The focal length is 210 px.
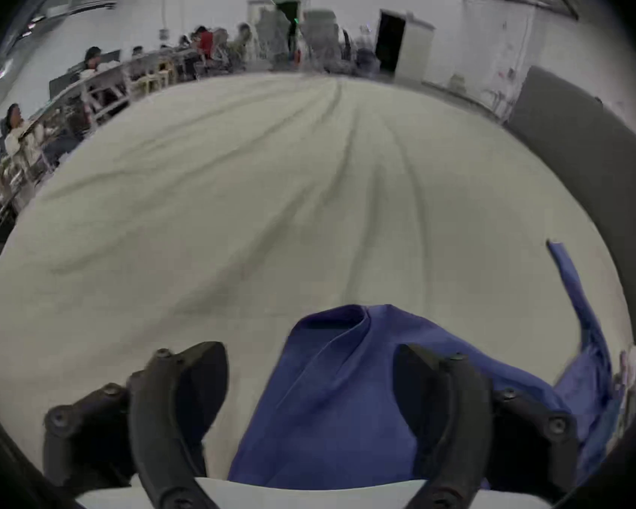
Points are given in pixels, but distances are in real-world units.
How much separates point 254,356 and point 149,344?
8.3cm

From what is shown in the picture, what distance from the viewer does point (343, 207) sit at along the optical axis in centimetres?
21.3

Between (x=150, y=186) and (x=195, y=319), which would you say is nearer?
(x=195, y=319)

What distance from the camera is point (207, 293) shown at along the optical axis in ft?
0.48

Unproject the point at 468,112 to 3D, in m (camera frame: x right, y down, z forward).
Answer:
(0.832, -0.764, 0.803)

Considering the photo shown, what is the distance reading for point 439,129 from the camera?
43.0 cm

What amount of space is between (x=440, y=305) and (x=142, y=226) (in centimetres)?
29.9

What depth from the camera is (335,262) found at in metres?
0.17

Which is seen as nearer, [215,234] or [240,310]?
[240,310]

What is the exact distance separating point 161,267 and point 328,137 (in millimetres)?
292

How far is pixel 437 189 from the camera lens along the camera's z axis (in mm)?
255

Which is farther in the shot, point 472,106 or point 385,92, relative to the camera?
point 472,106

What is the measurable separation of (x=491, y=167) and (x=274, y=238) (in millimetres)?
495

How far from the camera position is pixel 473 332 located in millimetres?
145

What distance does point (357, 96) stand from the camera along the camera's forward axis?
501 millimetres

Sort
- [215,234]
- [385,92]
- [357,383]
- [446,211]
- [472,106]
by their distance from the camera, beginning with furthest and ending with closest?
[472,106]
[385,92]
[446,211]
[215,234]
[357,383]

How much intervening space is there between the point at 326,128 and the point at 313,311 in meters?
0.32

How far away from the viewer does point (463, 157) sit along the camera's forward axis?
34.3cm

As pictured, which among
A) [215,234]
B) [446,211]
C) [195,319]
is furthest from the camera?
[446,211]

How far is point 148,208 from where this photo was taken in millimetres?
192

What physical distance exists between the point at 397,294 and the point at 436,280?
45mm

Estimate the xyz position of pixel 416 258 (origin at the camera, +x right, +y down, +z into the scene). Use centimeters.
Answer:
(9.1, 0.4, 18.4)

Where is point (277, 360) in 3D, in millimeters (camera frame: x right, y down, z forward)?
(-26, 69, 128)
